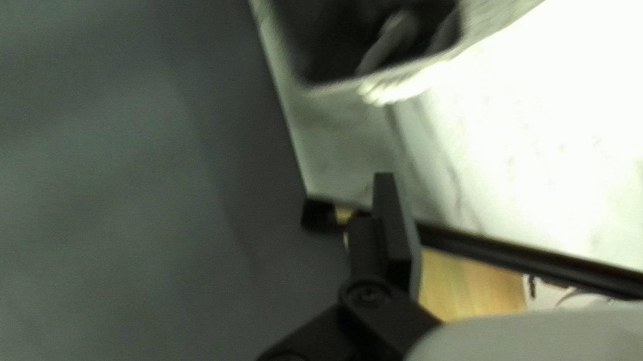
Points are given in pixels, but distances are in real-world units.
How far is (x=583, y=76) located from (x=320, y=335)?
394 millimetres

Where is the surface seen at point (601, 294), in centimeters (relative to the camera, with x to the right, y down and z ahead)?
(26.7, 10.9, 49.2)

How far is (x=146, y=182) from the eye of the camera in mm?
596

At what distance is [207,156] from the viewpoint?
2.115 feet

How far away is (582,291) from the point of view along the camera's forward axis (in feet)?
1.666

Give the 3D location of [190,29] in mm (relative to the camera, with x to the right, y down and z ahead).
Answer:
(-151, -174, 611)

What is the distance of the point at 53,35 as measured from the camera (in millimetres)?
517

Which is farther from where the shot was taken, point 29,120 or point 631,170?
point 29,120

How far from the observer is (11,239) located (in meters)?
0.513

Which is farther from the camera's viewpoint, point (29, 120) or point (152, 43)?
point (152, 43)

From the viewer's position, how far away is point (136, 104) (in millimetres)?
579

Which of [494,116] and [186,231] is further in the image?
[186,231]

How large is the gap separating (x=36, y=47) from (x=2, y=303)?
25.1cm

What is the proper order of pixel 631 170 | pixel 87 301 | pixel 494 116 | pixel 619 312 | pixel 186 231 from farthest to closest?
pixel 186 231
pixel 87 301
pixel 494 116
pixel 631 170
pixel 619 312

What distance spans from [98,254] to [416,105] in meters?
0.377

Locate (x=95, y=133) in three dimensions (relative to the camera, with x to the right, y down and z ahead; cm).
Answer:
(-23.6, -4.9, 55.4)

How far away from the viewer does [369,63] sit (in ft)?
1.379

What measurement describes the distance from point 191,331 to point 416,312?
612 millimetres

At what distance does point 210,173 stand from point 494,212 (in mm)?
337

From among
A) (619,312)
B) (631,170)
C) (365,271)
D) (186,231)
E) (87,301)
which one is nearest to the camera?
(619,312)

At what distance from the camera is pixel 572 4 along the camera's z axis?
39.6 cm

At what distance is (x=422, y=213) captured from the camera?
0.620 metres

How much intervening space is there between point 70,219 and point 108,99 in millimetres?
132
